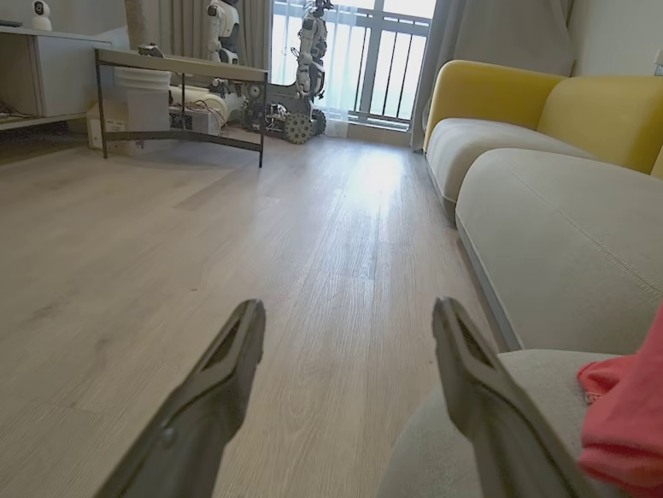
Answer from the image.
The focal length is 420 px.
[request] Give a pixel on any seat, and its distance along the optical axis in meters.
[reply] column 568, row 253, 0.65 meters
